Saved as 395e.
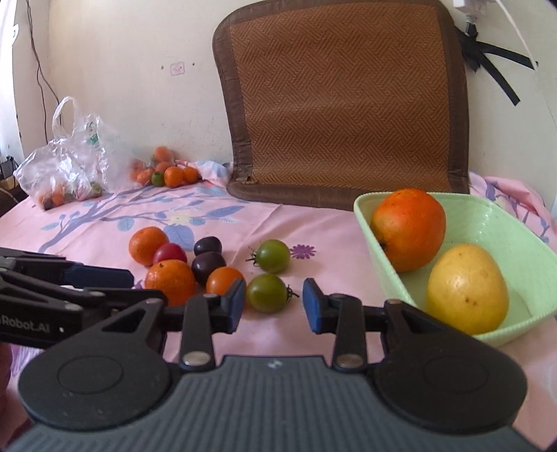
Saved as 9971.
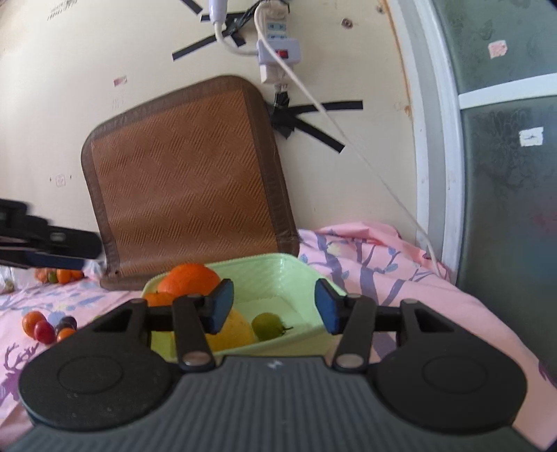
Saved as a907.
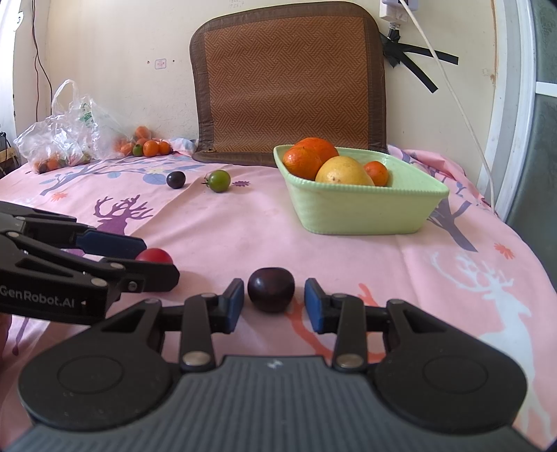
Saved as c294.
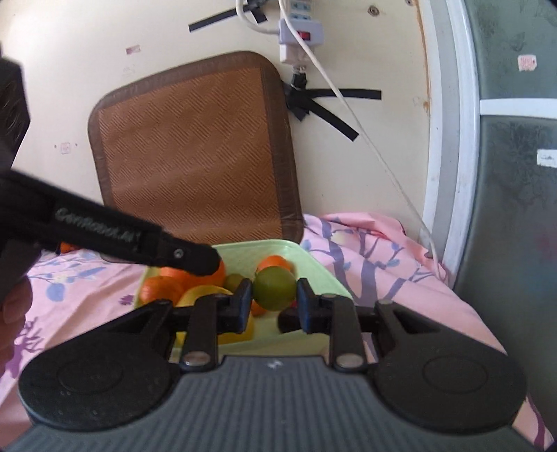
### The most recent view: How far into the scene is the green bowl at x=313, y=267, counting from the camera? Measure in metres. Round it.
0.26 meters

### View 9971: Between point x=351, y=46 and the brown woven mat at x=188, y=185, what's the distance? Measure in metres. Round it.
0.40 meters

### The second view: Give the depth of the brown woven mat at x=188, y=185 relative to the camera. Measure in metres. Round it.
0.43 meters

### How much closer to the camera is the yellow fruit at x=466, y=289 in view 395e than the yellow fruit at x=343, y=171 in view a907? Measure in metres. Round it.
0.11 meters

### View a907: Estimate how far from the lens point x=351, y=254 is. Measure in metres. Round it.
0.21 meters

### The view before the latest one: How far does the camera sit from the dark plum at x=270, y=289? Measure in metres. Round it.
0.15 meters

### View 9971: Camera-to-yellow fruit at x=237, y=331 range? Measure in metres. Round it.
0.18 meters

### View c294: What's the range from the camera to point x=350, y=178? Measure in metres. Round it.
0.44 meters

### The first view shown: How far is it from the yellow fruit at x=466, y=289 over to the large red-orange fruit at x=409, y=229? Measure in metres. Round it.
0.07 meters

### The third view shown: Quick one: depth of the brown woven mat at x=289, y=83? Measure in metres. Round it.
0.45 meters

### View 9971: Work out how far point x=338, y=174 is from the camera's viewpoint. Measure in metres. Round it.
0.45 meters

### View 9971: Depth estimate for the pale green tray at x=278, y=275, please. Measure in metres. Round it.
0.31 meters

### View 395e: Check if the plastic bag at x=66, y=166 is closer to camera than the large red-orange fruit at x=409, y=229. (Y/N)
N

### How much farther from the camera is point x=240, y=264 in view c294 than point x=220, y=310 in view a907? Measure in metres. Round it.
0.22 meters

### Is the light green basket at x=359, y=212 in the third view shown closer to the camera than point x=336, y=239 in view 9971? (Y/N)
Y

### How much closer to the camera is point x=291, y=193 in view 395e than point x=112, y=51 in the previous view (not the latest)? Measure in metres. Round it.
0.13 meters

